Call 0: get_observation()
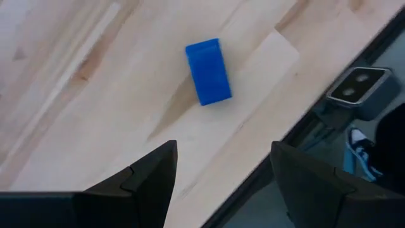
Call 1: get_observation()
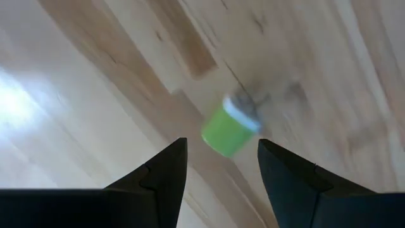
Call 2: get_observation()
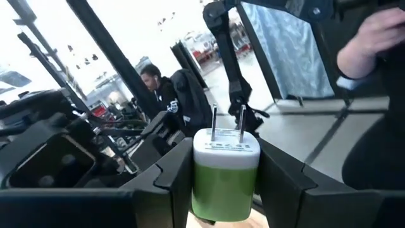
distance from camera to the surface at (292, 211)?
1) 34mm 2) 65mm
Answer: 2) 65mm
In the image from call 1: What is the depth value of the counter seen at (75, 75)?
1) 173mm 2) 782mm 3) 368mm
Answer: 1) 173mm
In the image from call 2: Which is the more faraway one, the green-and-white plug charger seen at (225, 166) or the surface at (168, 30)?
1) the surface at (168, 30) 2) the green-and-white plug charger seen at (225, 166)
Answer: 1) the surface at (168, 30)
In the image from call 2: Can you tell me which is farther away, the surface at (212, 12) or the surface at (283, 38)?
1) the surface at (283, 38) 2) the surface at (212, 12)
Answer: 1) the surface at (283, 38)
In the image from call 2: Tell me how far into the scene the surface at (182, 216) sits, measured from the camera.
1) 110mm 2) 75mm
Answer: 2) 75mm
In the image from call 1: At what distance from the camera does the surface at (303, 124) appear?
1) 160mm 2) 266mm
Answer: 1) 160mm
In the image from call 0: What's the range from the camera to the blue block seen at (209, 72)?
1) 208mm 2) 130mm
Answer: 1) 208mm
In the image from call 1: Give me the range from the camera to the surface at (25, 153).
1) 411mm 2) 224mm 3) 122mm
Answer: 2) 224mm
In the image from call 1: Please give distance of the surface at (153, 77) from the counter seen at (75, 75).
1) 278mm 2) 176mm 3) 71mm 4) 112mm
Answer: 3) 71mm
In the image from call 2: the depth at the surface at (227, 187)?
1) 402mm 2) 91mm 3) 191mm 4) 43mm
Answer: 2) 91mm
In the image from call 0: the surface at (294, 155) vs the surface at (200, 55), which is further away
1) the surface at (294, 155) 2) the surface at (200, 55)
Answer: 2) the surface at (200, 55)
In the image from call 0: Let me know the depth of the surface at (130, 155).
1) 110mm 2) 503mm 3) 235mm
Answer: 3) 235mm
